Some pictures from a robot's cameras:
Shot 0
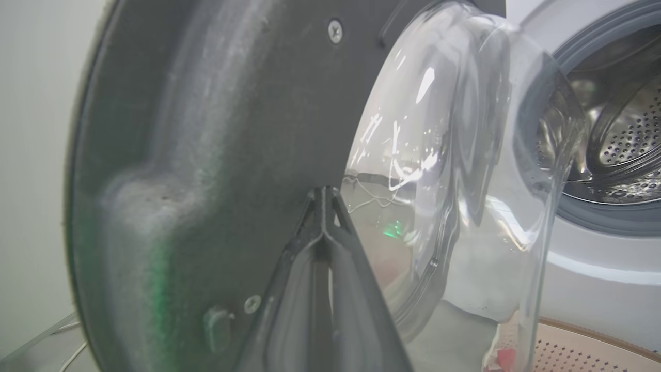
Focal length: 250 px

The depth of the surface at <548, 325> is 43.7 cm.
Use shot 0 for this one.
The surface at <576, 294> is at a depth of 44.2 cm.
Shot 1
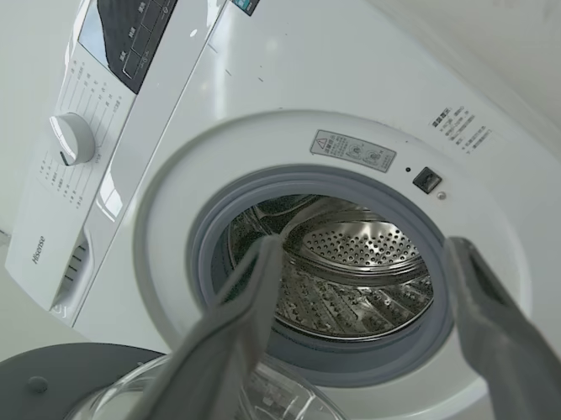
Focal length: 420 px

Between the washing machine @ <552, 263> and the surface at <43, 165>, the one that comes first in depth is the washing machine @ <552, 263>.
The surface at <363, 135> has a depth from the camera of 40.4 cm.
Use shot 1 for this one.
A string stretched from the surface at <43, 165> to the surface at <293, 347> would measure 40.1 cm.
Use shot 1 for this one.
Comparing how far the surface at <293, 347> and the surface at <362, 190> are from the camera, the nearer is the surface at <362, 190>.
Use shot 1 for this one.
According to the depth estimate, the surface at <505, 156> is 35.2 cm from the camera.
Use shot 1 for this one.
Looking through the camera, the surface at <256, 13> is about 36.9 cm away.
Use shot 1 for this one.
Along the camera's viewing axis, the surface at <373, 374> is 56.7 cm out.
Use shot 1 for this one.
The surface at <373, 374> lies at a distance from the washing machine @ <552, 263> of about 29.4 cm.
